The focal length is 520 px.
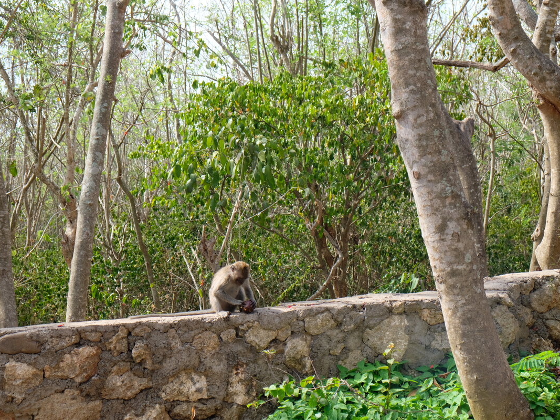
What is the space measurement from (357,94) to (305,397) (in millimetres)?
5629

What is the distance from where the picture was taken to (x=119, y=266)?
8.75 metres

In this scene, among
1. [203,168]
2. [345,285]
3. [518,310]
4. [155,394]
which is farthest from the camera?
[345,285]

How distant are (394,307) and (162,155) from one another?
394 centimetres

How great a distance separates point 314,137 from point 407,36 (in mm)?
4600

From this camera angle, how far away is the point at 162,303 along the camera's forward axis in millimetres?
9848

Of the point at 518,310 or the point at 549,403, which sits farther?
the point at 518,310

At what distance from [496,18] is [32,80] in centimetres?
1114

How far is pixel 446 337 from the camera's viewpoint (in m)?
4.94

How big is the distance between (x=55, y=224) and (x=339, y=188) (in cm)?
1026

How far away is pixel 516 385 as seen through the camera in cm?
354

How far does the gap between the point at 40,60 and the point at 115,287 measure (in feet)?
12.8

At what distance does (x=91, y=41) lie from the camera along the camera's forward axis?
7525 mm

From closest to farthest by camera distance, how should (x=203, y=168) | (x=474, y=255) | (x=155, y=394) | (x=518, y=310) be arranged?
(x=474, y=255) → (x=155, y=394) → (x=518, y=310) → (x=203, y=168)

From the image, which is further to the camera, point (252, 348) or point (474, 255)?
point (252, 348)

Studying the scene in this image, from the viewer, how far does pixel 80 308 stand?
5.66m

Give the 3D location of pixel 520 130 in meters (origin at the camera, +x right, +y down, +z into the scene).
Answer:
(7.03, -2.33, 15.32)

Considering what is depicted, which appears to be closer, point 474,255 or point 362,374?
point 474,255

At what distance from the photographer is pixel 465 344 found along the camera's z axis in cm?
339

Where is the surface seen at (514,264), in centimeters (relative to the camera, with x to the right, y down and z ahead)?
(503, 118, 1124)

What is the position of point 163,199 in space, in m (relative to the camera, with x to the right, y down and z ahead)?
(-1.64, -0.15, 7.29)

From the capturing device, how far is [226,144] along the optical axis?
6.50 metres

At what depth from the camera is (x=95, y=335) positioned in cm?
430
